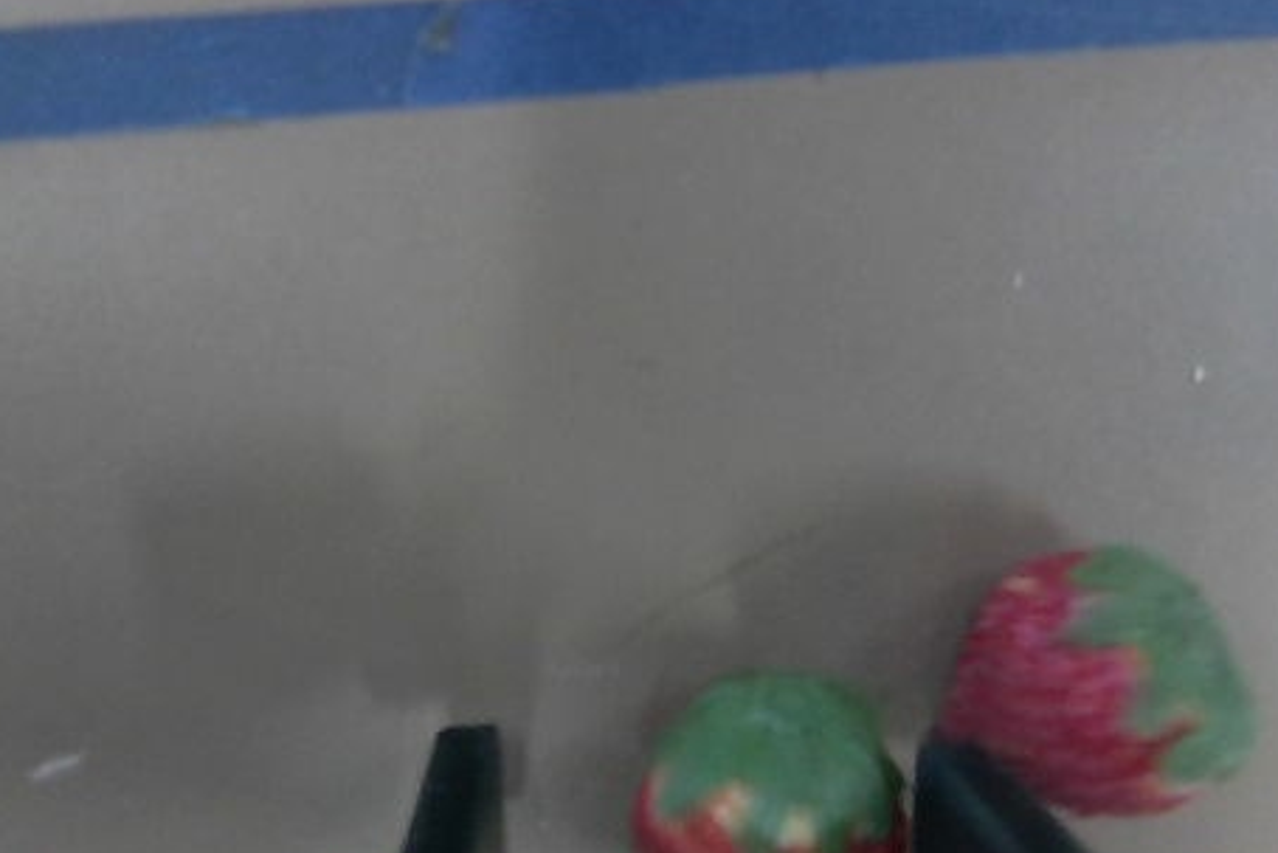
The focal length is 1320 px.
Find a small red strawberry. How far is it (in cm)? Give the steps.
Location: (769, 806)
Endpoints: (634, 812), (902, 812)
Size in pixels = 902 - 634 = 268 px
True size ≈ 3.0 cm
Depth = focal length × true size / size in pixels = 1320 × 3.0 / 268 = 14.8 cm
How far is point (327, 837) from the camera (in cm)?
15.9
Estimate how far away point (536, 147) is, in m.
0.132
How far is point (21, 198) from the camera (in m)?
0.123
